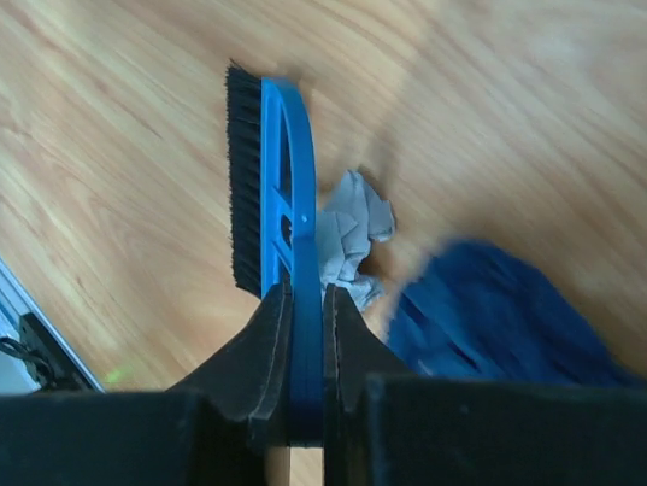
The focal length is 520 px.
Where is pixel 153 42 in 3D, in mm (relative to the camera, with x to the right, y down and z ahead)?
(-79, -93, 237)

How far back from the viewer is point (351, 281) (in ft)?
0.648

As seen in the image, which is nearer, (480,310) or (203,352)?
(480,310)

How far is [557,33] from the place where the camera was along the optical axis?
137 millimetres

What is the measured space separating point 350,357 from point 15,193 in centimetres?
40.1

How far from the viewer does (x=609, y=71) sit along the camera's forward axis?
0.434 ft

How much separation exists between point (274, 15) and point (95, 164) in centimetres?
17.0

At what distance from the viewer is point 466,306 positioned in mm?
168

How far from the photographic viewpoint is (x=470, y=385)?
1.41 inches

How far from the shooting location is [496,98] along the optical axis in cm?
15.2

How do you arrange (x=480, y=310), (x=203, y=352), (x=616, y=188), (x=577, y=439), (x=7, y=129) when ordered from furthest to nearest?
(x=7, y=129), (x=203, y=352), (x=480, y=310), (x=616, y=188), (x=577, y=439)

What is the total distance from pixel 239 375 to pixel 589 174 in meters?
0.113

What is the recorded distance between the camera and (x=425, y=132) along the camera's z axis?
6.64 inches

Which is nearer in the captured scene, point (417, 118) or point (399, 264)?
point (417, 118)

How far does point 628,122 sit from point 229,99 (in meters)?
0.146

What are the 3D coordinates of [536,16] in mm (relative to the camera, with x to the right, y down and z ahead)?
(57, -60, 138)

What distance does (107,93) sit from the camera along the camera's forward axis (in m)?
0.274

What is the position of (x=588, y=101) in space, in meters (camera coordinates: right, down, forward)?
(0.070, -0.037, 0.138)

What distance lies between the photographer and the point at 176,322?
1.010ft

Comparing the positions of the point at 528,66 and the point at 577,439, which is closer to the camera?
the point at 577,439

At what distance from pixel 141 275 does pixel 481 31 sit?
24.3cm

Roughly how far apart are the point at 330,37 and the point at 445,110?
1.94 inches

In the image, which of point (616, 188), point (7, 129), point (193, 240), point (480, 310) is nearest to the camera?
point (616, 188)
